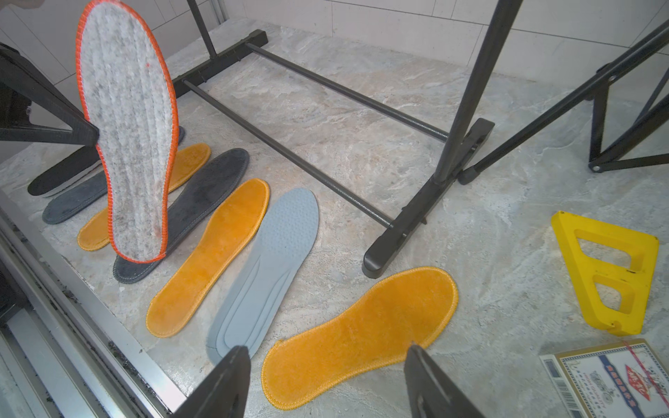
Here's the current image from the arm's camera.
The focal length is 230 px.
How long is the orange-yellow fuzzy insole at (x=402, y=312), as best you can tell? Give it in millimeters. 241
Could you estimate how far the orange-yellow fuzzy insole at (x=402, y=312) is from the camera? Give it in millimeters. 268
